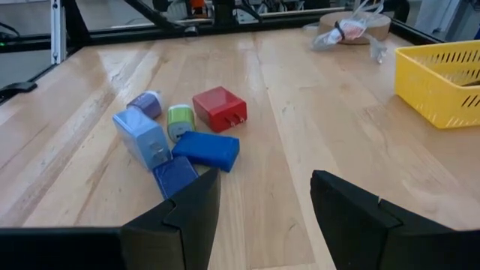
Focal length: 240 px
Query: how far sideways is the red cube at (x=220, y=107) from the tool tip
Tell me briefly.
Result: Close to 3.5 centimetres left.
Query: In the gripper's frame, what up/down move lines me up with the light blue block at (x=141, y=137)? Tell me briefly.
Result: Move the gripper 2.4 centimetres down.
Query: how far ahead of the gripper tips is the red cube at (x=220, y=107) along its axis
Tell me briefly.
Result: It's 18.0 centimetres.
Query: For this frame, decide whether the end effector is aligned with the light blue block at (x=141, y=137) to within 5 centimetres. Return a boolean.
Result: false
